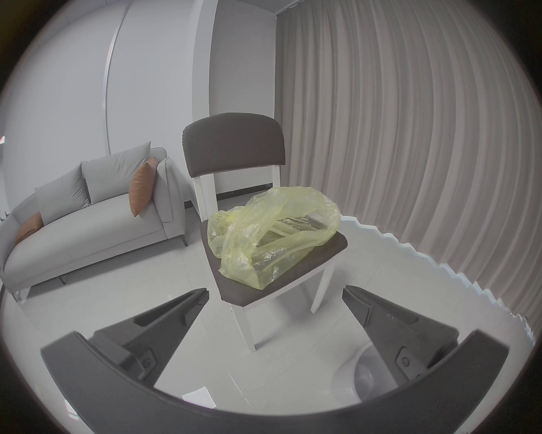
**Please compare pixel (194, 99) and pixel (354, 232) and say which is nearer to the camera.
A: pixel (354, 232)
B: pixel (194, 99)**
B: pixel (194, 99)

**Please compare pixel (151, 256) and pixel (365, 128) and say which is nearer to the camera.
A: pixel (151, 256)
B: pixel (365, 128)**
A: pixel (151, 256)

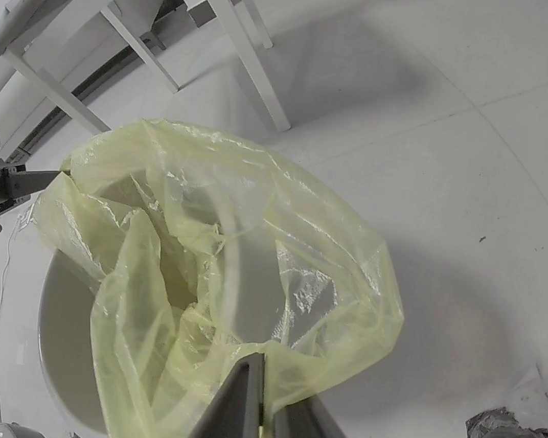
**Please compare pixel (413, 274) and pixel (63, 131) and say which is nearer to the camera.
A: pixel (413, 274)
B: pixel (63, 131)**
A: pixel (413, 274)

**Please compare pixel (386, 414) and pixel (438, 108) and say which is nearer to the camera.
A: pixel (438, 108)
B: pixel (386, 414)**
B: pixel (386, 414)

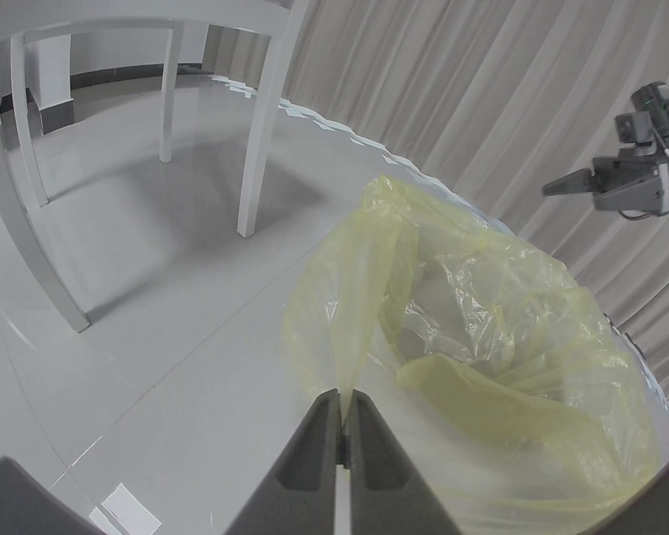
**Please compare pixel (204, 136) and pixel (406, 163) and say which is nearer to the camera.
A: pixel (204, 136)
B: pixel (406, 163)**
A: pixel (204, 136)

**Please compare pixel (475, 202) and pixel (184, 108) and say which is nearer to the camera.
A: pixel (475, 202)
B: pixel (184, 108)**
B: pixel (184, 108)

